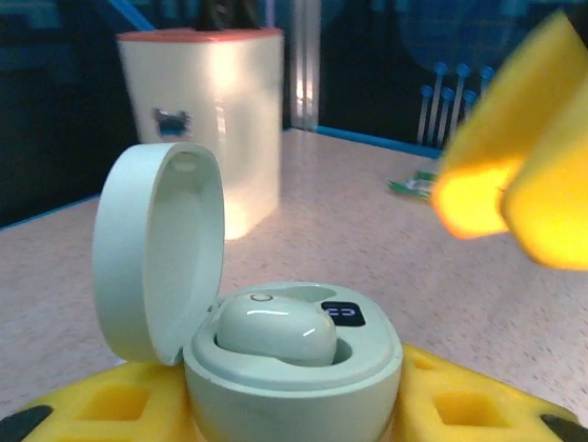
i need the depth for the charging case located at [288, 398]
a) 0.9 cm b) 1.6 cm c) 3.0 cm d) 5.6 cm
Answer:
d
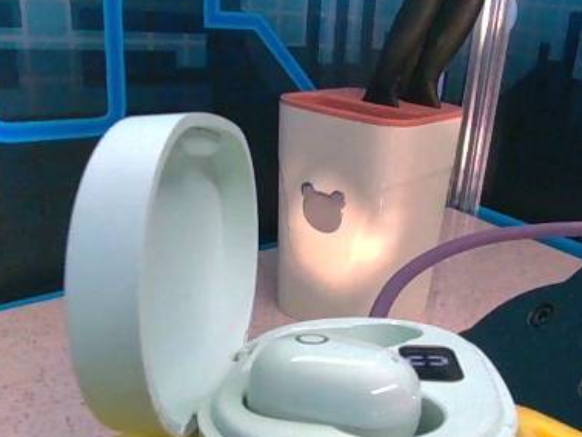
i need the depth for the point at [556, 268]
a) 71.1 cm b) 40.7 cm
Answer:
a
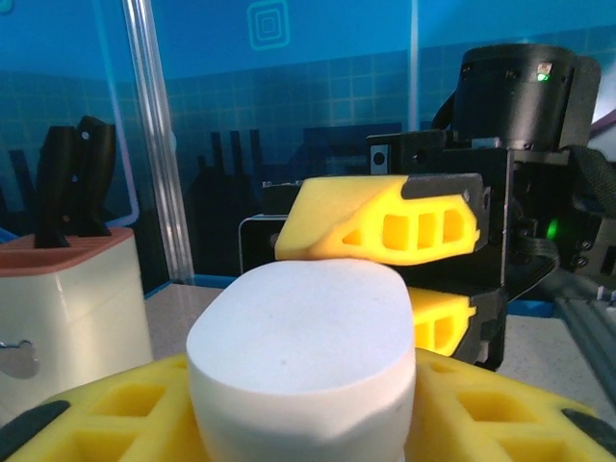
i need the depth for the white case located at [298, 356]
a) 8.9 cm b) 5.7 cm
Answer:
b
